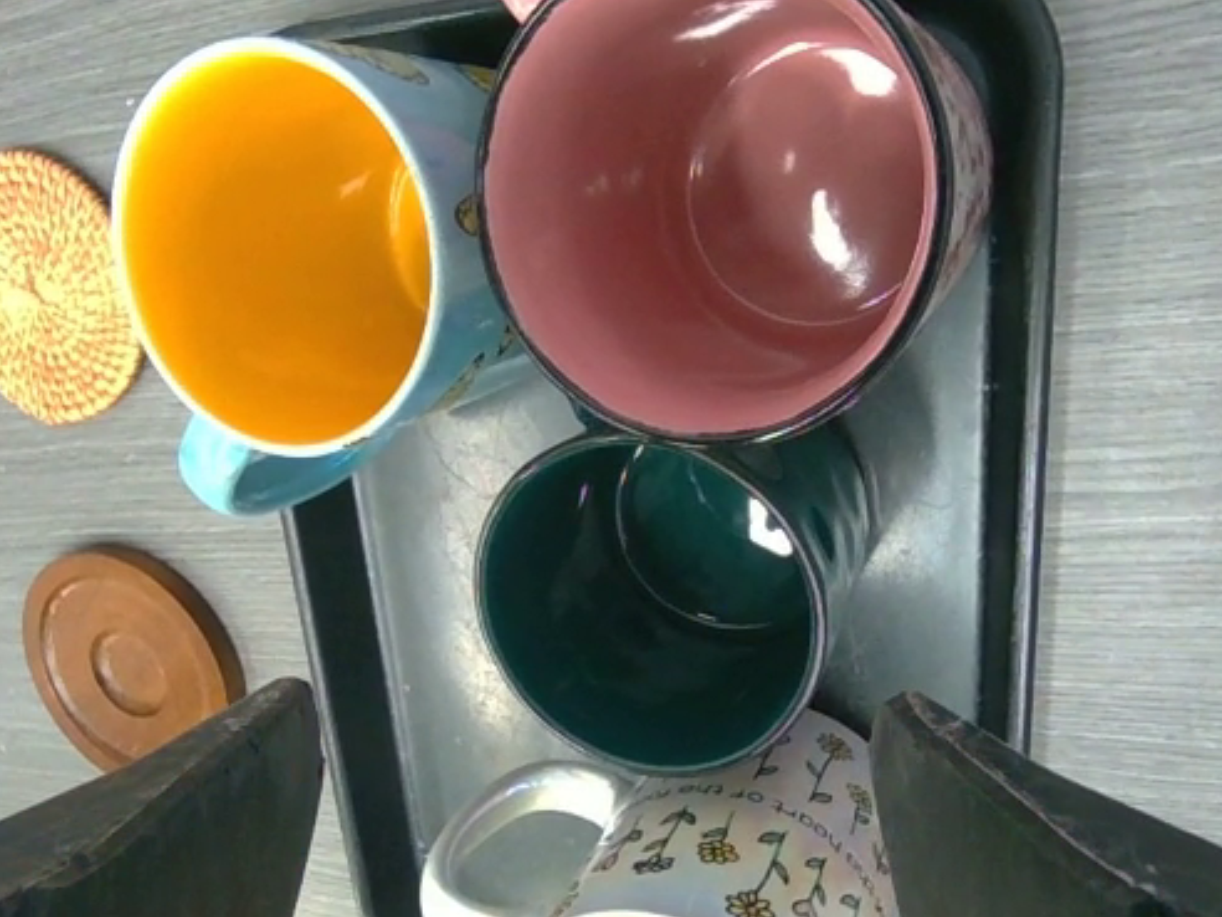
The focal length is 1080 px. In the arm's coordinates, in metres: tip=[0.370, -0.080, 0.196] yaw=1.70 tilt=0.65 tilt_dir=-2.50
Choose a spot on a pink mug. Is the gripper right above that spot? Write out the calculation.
Pink mug: pixel (733, 123)
Going straight down, the gripper lands at: (758, 526)
Offset right in the image ~ -0.027 m
Offset up in the image ~ 0.089 m
Image right, in the arm's axes = (cos(yaw), sin(yaw)) = (cos(1.70), sin(1.70)) = (-0.129, 0.992)
Image up, in the arm's axes = (-sin(yaw), cos(yaw)) = (-0.992, -0.129)
Move = offset right * image right + offset up * image up = -0.027 * (-0.129, 0.992) + 0.089 * (-0.992, -0.129) = (-0.085, -0.038) m
Goal = tip + move = (0.370, -0.080) + (-0.085, -0.038) = (0.285, -0.118) m
Length of the move = sqrt((-0.085)**2 + (-0.038)**2) = 0.093 m
Lined up (within 0.02 m)? 0.093 >= 0.02, so no
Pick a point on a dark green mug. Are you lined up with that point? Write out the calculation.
Dark green mug: pixel (669, 557)
Going straight down, the gripper lands at: (758, 526)
Offset right in the image ~ -0.046 m
Offset up in the image ~ -0.036 m
Image right, in the arm's axes = (cos(yaw), sin(yaw)) = (cos(1.70), sin(1.70)) = (-0.129, 0.992)
Image up, in the arm's axes = (-sin(yaw), cos(yaw)) = (-0.992, -0.129)
Move = offset right * image right + offset up * image up = -0.046 * (-0.129, 0.992) + (-0.036) * (-0.992, -0.129) = (0.042, -0.041) m
Goal = tip + move = (0.370, -0.080) + (0.042, -0.041) = (0.412, -0.121) m
Length of the move = sqrt(0.042**2 + (-0.041)**2) = 0.059 m
Lined up (within 0.02 m)? 0.059 >= 0.02, so no
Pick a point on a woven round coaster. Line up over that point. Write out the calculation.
Woven round coaster: pixel (38, 314)
Going straight down, the gripper lands at: (758, 526)
Offset right in the image ~ -0.296 m
Offset up in the image ~ 0.032 m
Image right, in the arm's axes = (cos(yaw), sin(yaw)) = (cos(1.70), sin(1.70)) = (-0.129, 0.992)
Image up, in the arm's axes = (-sin(yaw), cos(yaw)) = (-0.992, -0.129)
Move = offset right * image right + offset up * image up = -0.296 * (-0.129, 0.992) + 0.032 * (-0.992, -0.129) = (0.006, -0.298) m
Goal = tip + move = (0.370, -0.080) + (0.006, -0.298) = (0.376, -0.378) m
Length of the move = sqrt(0.006**2 + (-0.298)**2) = 0.298 m
Lined up before the move (within 0.02 m)? 0.298 >= 0.02, so no
